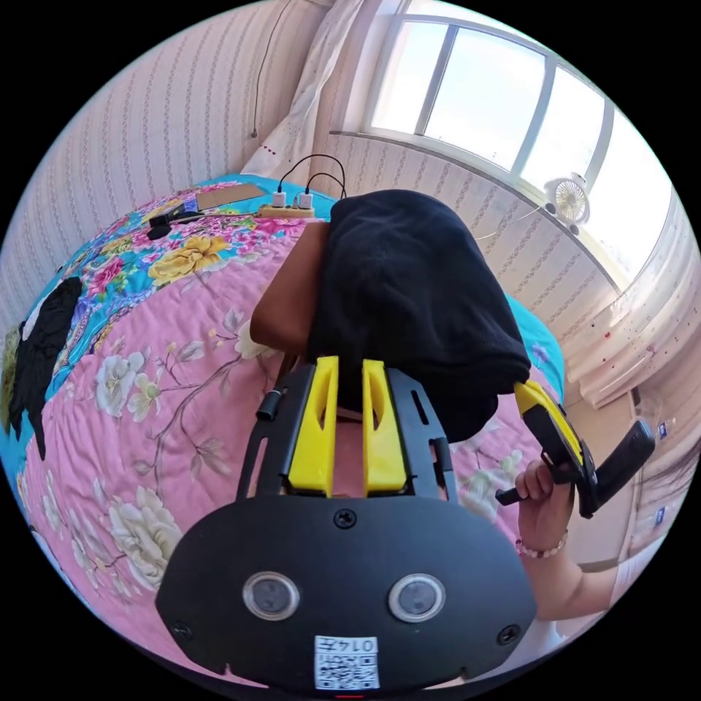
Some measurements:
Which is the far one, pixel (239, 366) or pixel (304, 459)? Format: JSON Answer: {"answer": "pixel (239, 366)"}
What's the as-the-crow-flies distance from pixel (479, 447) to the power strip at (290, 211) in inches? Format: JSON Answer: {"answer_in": 32.4}
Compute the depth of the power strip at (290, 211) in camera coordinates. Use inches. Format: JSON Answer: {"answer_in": 22.7}
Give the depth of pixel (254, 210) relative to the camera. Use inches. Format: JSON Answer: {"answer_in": 23.3}
